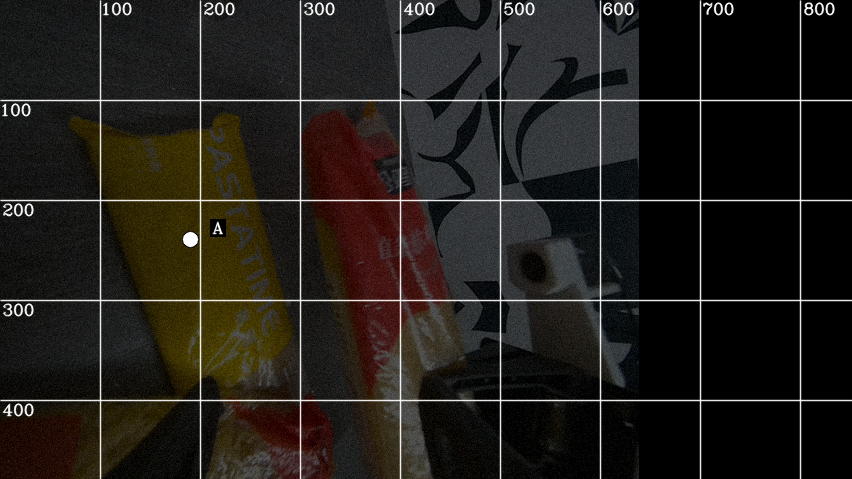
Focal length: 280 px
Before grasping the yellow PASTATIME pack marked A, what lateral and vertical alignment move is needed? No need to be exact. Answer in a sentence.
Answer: Go 7 cm to the left and 2 cm up.
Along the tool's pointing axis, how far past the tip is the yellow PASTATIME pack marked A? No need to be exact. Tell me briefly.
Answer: 7 cm more.
